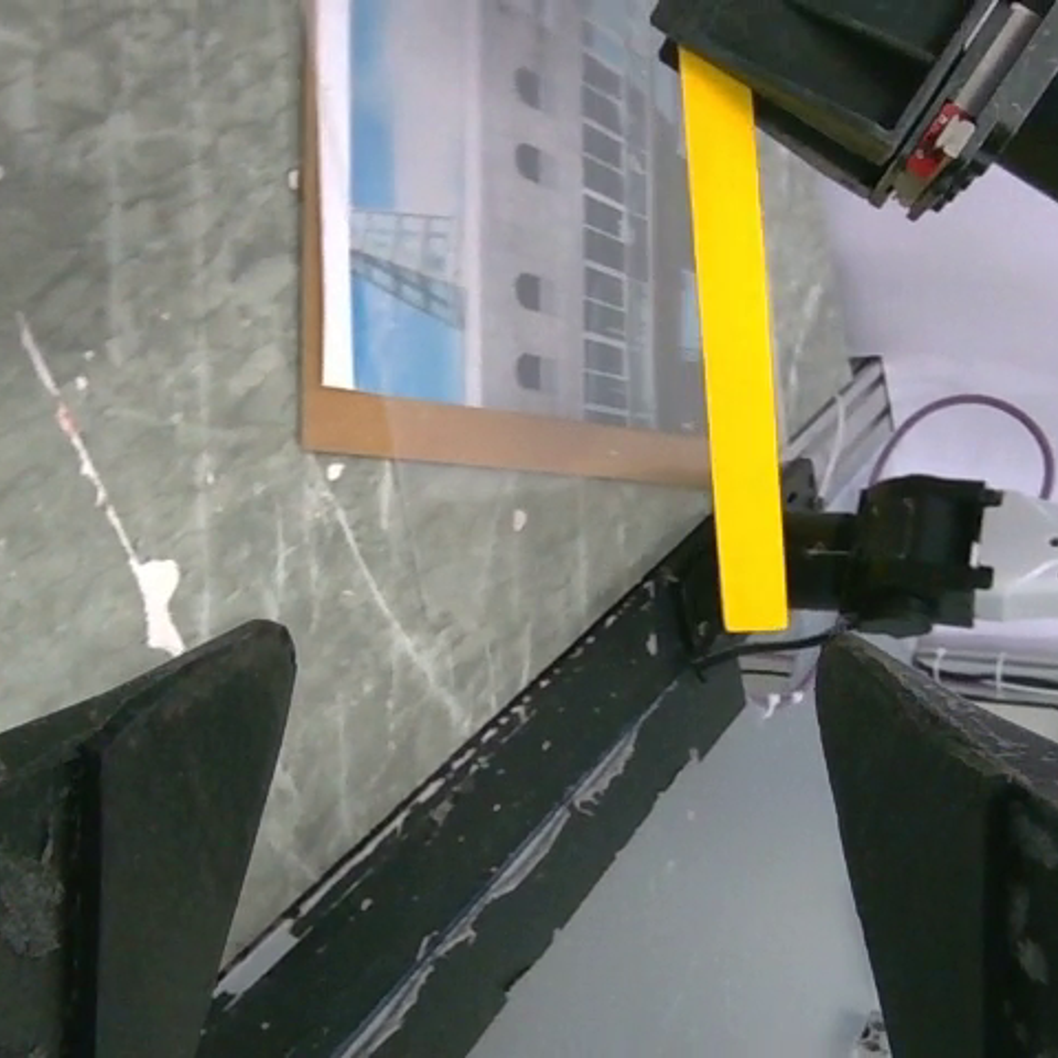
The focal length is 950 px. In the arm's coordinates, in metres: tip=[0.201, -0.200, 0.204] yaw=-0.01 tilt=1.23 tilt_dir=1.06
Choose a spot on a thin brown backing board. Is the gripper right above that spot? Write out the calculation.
Thin brown backing board: pixel (358, 424)
Going straight down, the gripper lands at: (4, 625)
Gap right in the picture ≈ 0.118 m
Gap up in the picture ≈ 0.076 m
Picture right, in the arm's axes = (cos(yaw), sin(yaw)) = (cos(-0.01), sin(-0.01)) = (1.000, -0.010)
Picture up, in the arm's axes = (-sin(yaw), cos(yaw)) = (0.010, 1.000)
Move = gap right * picture right + gap up * picture up = 0.118 * (1.000, -0.010) + 0.076 * (0.010, 1.000) = (0.119, 0.075) m
Target = tip + move = (0.201, -0.200) + (0.119, 0.075) = (0.320, -0.125) m
Length of the move = sqrt(0.119^2 + 0.075^2) = 0.141 m
Lined up (within 0.02 m)? 0.141 >= 0.02, so no
